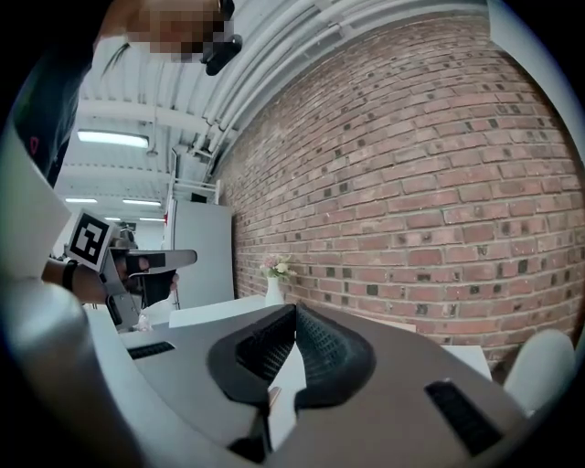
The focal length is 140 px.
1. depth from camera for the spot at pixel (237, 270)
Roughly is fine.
1.33 metres.
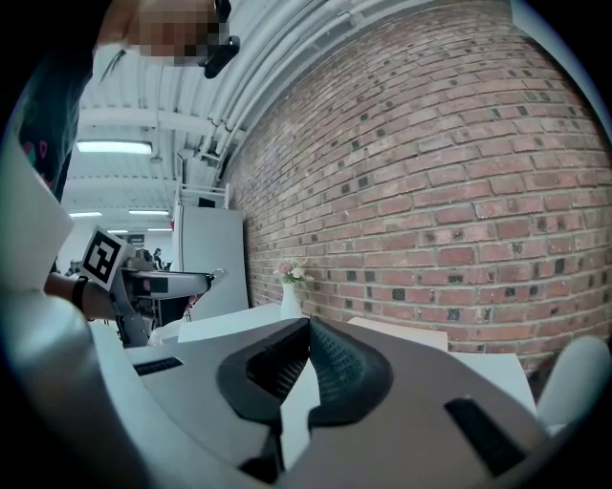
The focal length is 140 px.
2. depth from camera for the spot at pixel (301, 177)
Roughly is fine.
0.78 metres.
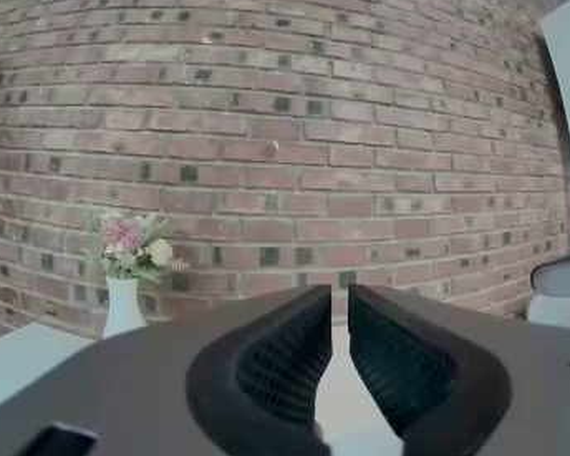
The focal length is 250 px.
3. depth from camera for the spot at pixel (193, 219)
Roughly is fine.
0.58 metres.
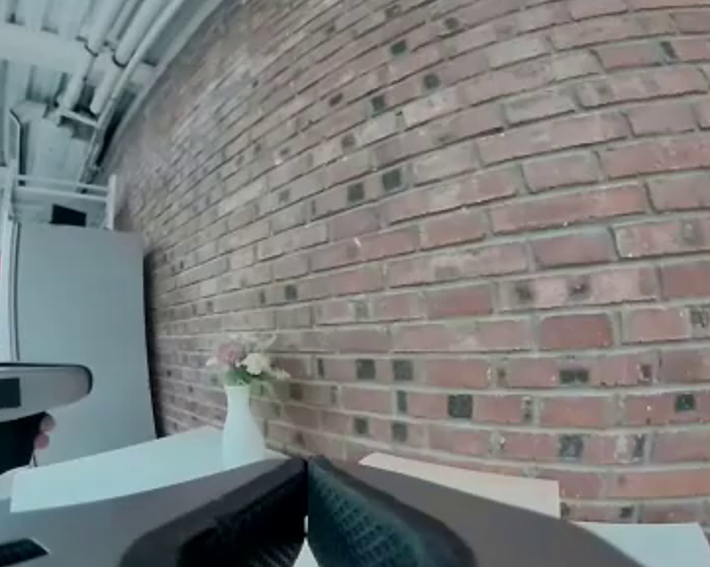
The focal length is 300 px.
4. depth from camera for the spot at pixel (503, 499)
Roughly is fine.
0.36 metres.
